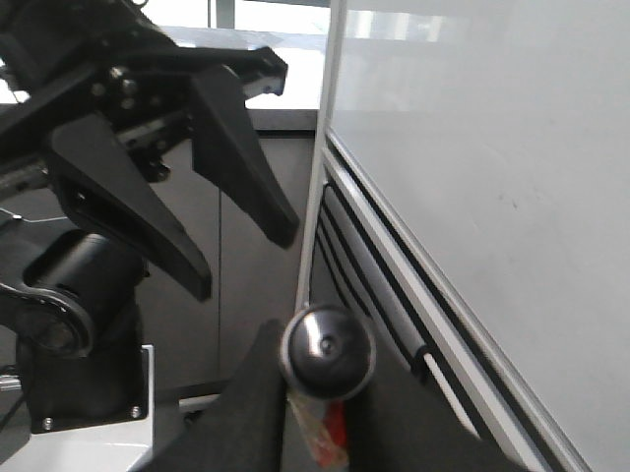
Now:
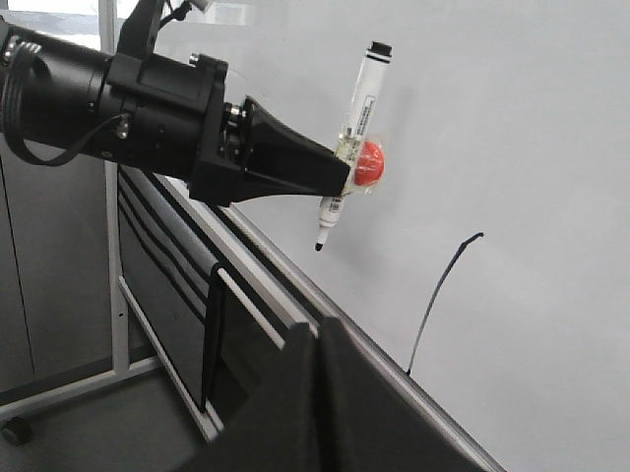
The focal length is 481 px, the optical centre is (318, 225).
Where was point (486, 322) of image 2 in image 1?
out of view
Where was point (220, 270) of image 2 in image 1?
[426, 356]
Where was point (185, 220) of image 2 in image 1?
[390, 283]
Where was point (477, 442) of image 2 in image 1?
out of view
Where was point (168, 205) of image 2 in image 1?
[373, 260]
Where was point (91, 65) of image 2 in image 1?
moved
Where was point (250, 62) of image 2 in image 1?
[523, 145]
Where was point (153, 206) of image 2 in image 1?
[355, 254]
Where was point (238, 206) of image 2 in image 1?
[467, 301]
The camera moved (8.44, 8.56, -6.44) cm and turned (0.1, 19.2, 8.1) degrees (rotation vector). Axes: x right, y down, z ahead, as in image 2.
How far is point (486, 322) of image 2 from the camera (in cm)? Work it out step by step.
Same point in image 1: out of view, so can't triangulate
Depth by eye ~ 30.7 cm
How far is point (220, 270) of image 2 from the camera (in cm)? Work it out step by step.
Same point in image 1: (426, 356)
Lens distortion: small
Corrected for the turn = (426, 356) rotated by (-0.1, -19.2, -8.1) degrees = (280, 349)
Parallax in y = 349 - 270 = 79 px
Pixels from centre = 349 - 225 = 124 px
Depth = (focal length * move down - pixels from centre * move ahead) / parallax = (481 * 8.56 - 124 * (-6.44)) / 79 = (4117.36 - (-798.56)) / 79 = 4915.92 / 79 = 62.2 cm
